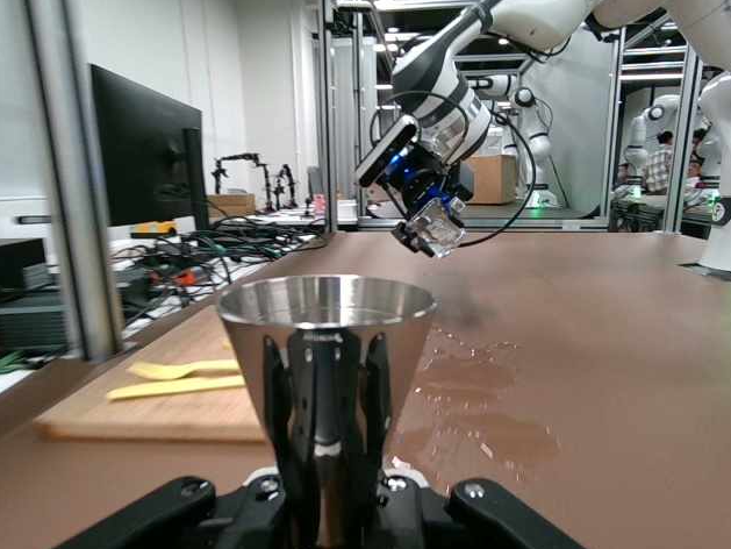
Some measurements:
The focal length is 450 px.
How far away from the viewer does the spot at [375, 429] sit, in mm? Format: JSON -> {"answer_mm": 93}
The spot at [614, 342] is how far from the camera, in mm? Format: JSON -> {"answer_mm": 524}
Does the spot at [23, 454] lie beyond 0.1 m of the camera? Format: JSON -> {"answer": true}
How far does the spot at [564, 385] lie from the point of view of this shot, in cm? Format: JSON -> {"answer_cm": 42.2}
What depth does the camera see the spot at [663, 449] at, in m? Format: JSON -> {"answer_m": 0.318}
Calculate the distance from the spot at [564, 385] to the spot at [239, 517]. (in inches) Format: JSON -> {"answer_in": 15.4}
